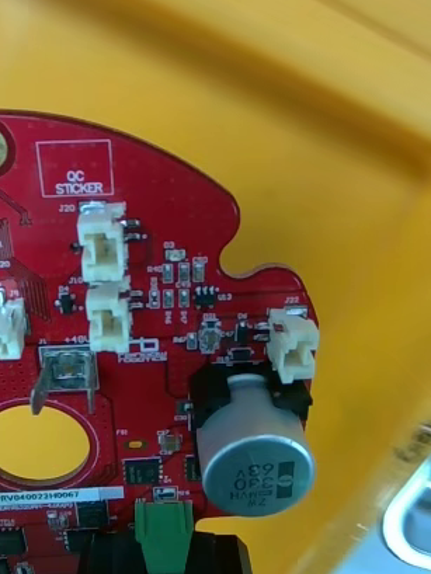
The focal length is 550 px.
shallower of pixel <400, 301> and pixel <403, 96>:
pixel <403, 96>
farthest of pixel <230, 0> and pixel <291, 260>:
pixel <291, 260>
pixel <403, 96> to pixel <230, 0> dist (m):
0.05
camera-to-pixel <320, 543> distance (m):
0.20
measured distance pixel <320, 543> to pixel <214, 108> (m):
0.16
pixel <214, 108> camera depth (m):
0.19
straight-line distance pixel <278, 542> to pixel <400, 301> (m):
0.11
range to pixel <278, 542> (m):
0.22
